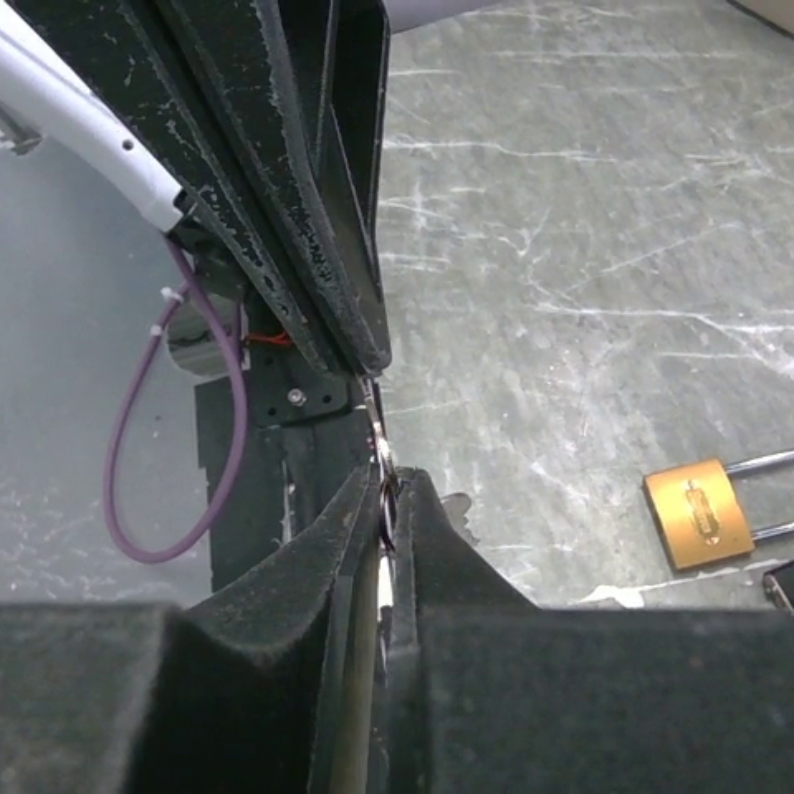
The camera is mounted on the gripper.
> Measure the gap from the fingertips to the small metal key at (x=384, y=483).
1.2 centimeters
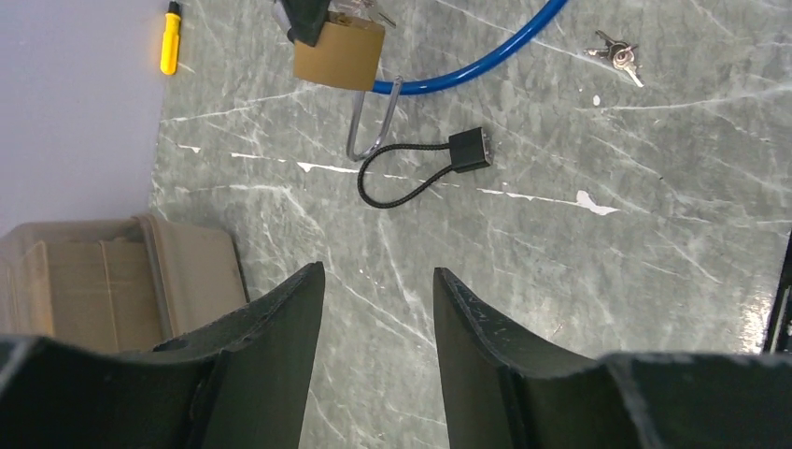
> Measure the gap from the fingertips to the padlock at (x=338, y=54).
17.7 centimeters
